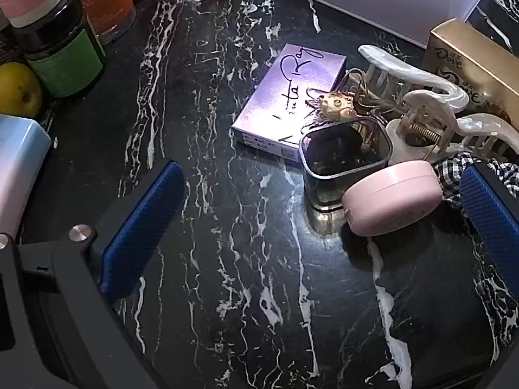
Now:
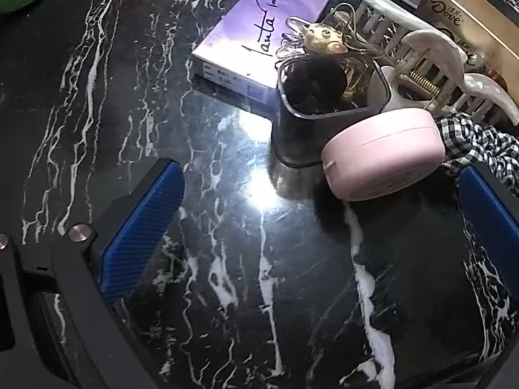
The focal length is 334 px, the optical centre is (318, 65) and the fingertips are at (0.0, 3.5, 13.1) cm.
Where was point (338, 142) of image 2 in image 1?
[351, 193]
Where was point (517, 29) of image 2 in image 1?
[518, 61]
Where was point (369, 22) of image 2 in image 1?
[380, 79]
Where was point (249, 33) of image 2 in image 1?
[278, 103]
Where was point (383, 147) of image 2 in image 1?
[388, 195]
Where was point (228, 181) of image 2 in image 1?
[272, 227]
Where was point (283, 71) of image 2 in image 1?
[305, 138]
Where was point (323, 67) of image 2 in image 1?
[339, 130]
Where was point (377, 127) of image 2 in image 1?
[383, 178]
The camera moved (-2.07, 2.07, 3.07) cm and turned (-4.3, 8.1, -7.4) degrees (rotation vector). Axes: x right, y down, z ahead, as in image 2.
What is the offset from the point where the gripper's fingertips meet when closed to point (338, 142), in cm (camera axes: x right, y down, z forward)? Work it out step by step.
Match in image 1: (351, 193)
Lens distortion: small
Without the rotation = (351, 193) rotated by (4.3, -8.1, 7.4) degrees = (289, 165)
Shift in x = 289 - 338 = -49 px
Pixels from centre = 289 - 318 = -29 px
Depth = (focal length * move right - pixels from centre * move ahead) / shift = (334 * (-2.07) - (-29) * 3.07) / (-49) = (-691.38 - (-89.03)) / (-49) = -602.35 / (-49) = 12.3 cm
Right of the camera = (x - centre x) * depth / focal length = (338 - 318) * 12.3 / 334 = 0.7 cm
Down from the camera = (y - centre y) * depth / focal length = (142 - 65) * 12.3 / 334 = 2.8 cm
From the fingertips = (right, down, depth) - fingertips = (0.7, 2.8, 12.3) - (0.0, 3.5, 13.1) = (0.7, -0.7, -0.8) cm
Would the fingertips close on that exact spot? yes
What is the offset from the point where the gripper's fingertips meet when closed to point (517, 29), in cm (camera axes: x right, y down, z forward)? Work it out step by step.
Match in image 1: (518, 61)
Lens distortion: large, but it has little effect on this depth
Without the rotation = (518, 61) rotated by (4.3, -8.1, 7.4) degrees = (459, 58)
Shift in x = 459 - 517 = -58 px
Pixels from centre = 459 - 318 = 141 px
Depth = (focal length * move right - pixels from centre * move ahead) / shift = (334 * (-2.07) - 141 * 3.07) / (-58) = (-691.38 - 432.87) / (-58) = -1124.25 / (-58) = 19.4 cm
Right of the camera ≈ 13.3 cm
Down from the camera ≈ -2.4 cm
From the fingertips = (right, down, depth) - fingertips = (13.3, -2.4, 19.4) - (0.0, 3.5, 13.1) = (13.3, -5.9, 6.3) cm
Would the fingertips close on that exact spot? no
